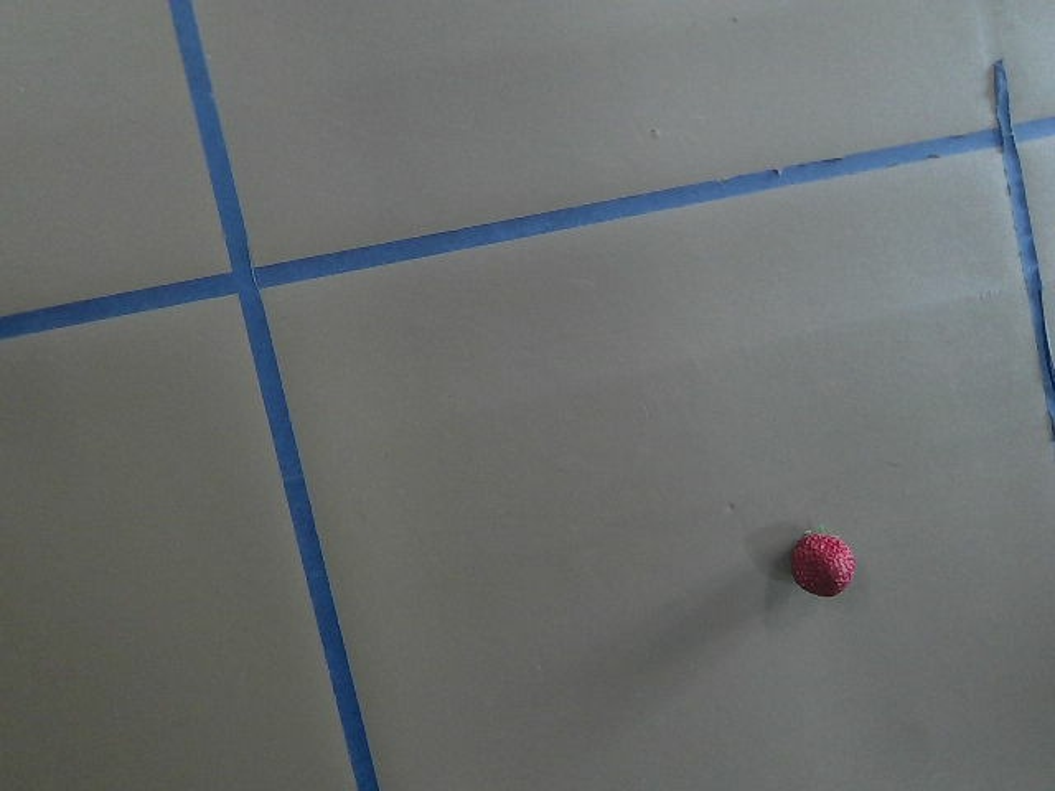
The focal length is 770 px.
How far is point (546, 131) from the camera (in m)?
0.37
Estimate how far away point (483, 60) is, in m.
0.36
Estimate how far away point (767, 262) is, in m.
0.39
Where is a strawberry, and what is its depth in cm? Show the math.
Location: (821, 559)
Edge pixels: (792, 564), (854, 564)
Span in the image = 854 − 792 = 62 px
Real span ≈ 2.9 cm
Distance = focal length × real span ÷ span in the image = 770 × 2.9 ÷ 62 = 36.0 cm
